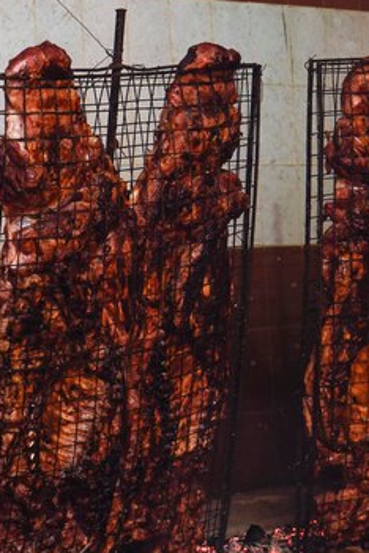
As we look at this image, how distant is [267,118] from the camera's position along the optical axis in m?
8.37

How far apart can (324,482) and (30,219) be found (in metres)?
2.12

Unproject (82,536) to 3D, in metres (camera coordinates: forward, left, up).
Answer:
(5.99, 0.44, -1.13)

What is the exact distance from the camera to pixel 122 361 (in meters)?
5.93

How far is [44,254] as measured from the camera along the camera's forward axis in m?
5.62

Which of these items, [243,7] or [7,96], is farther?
[243,7]

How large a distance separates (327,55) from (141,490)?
362 cm

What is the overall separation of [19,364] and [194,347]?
2.99 feet

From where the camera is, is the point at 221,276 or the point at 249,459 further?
the point at 249,459

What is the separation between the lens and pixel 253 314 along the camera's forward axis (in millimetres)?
8305

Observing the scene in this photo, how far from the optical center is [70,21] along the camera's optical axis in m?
7.56

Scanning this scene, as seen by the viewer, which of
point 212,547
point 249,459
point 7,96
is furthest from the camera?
point 249,459

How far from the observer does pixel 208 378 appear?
6.29 m

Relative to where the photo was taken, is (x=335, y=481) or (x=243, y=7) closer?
(x=335, y=481)

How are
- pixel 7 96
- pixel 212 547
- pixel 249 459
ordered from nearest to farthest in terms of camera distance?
1. pixel 7 96
2. pixel 212 547
3. pixel 249 459

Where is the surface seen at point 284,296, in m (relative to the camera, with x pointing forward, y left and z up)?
(8.45, -0.61, -0.13)

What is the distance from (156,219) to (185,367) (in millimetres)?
699

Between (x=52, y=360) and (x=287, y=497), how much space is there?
111 inches

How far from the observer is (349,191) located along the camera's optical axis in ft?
21.1

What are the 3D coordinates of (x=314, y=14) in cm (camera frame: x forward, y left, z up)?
(866, -81, 162)

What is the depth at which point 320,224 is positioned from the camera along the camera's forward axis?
638 cm

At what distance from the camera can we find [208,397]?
6305 millimetres

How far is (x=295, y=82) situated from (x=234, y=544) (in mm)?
3039
